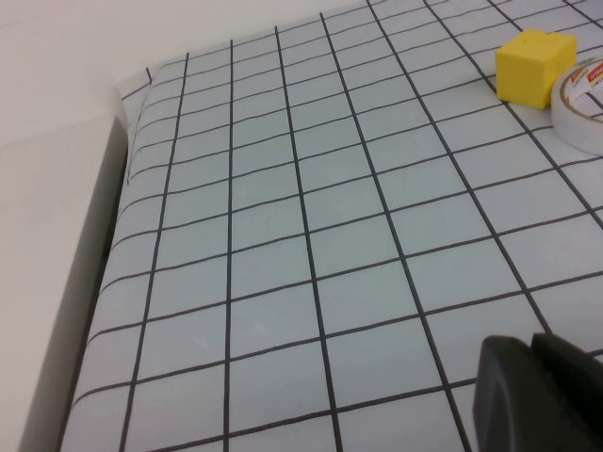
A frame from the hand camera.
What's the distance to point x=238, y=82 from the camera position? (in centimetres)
Around 53.8 cm.

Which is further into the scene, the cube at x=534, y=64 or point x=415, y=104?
Point x=415, y=104.

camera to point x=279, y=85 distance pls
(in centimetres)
Around 51.1 cm.

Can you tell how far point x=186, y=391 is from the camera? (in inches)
Around 11.5 in.

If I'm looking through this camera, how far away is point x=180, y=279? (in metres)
Around 0.355 m.

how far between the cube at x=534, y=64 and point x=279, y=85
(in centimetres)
Around 22.9 cm.

